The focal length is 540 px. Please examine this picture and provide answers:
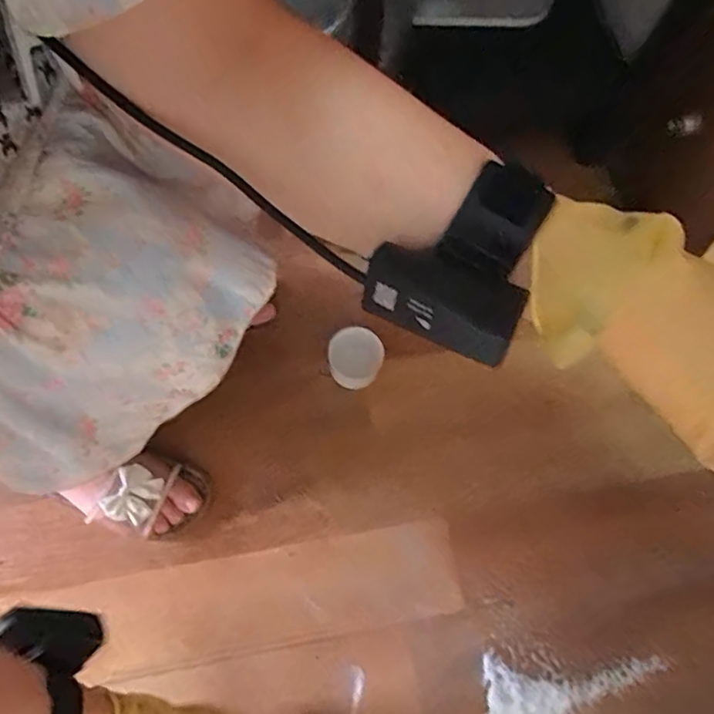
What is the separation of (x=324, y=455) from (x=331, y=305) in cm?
18.2

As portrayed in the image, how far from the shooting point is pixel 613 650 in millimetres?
579

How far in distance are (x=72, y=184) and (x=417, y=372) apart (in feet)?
1.53

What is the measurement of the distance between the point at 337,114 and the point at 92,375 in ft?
0.59

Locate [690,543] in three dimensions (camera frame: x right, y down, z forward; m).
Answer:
(0.372, 0.208, 0.600)

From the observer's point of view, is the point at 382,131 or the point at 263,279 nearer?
the point at 382,131

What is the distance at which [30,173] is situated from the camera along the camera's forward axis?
0.868ft

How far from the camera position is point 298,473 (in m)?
0.62

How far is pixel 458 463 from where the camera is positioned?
0.64 meters

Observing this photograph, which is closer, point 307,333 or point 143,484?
point 143,484

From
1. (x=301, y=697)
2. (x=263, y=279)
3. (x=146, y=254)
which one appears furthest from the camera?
(x=301, y=697)

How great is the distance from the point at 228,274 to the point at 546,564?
50.4cm

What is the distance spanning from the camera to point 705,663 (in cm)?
57.8

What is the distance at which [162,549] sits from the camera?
589 millimetres

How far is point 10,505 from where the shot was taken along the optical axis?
1.940 feet

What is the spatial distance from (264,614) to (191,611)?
0.08m

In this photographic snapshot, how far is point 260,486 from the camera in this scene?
0.61m

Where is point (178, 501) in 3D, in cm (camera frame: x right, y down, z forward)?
(-19.6, 15.9, 59.0)

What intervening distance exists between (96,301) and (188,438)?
0.38m

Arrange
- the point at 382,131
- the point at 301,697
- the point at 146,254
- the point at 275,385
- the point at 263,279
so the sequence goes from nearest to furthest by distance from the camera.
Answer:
the point at 382,131
the point at 146,254
the point at 263,279
the point at 301,697
the point at 275,385

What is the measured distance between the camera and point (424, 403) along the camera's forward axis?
0.66 metres

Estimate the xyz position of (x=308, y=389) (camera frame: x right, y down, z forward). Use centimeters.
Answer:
(-5.8, 4.0, 65.3)

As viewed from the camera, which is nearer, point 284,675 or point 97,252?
point 97,252
